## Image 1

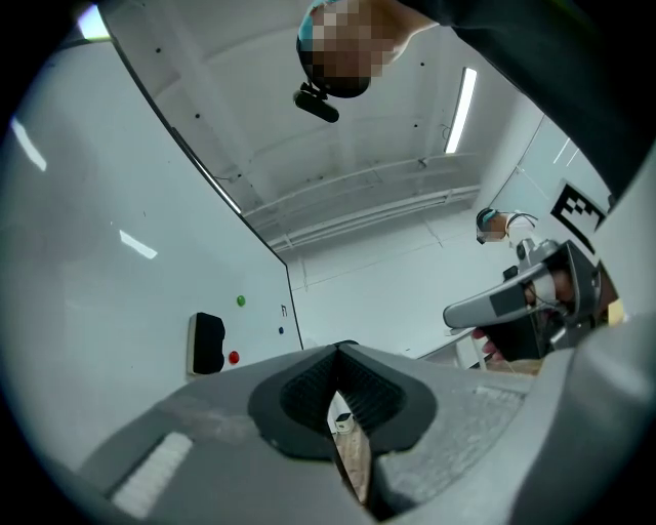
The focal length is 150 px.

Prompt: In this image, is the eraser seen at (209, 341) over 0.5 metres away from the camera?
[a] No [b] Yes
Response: [a] No

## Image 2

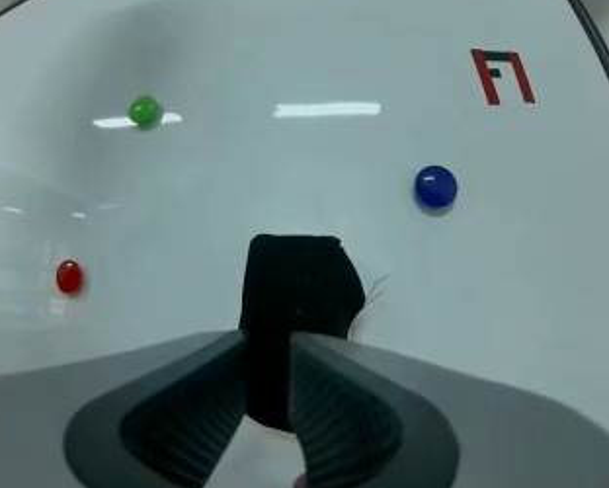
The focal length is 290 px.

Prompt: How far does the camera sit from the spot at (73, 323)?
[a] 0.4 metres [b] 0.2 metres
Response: [b] 0.2 metres

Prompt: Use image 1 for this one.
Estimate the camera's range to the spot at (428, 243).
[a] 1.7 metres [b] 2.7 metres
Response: [b] 2.7 metres

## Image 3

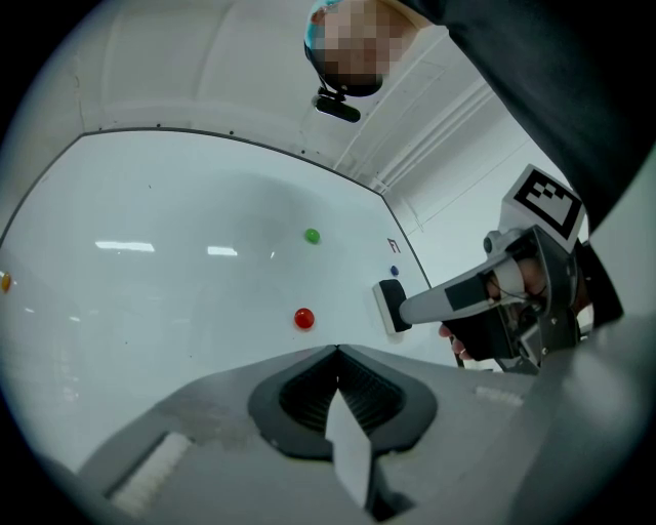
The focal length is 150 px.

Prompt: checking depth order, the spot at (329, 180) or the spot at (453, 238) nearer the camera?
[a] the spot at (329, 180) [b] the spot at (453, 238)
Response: [a] the spot at (329, 180)

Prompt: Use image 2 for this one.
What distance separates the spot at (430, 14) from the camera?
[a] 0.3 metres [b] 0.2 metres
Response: [b] 0.2 metres

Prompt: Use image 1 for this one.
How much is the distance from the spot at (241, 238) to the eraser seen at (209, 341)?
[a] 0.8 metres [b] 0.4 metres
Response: [b] 0.4 metres

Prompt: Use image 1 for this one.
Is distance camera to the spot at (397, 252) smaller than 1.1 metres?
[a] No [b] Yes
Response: [a] No

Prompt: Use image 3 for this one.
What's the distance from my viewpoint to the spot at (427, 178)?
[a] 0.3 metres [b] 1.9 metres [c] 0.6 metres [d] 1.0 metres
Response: [b] 1.9 metres

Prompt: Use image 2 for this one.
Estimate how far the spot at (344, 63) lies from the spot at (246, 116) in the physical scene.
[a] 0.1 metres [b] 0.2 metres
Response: [a] 0.1 metres

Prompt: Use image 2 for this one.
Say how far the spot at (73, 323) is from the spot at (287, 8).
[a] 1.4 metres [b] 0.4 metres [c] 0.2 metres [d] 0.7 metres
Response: [b] 0.4 metres

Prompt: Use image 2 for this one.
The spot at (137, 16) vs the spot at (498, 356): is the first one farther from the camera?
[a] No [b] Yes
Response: [b] Yes

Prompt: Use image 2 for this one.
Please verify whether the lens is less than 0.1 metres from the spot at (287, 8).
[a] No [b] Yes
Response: [a] No

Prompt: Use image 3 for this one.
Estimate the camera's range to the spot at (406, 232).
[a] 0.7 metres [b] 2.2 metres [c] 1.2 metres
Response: [b] 2.2 metres

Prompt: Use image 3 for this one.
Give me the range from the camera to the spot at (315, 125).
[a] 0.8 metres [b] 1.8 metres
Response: [b] 1.8 metres

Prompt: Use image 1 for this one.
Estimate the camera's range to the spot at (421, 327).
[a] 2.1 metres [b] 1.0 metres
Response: [a] 2.1 metres

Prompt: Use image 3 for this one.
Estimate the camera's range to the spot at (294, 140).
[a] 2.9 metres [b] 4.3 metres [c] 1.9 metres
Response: [c] 1.9 metres

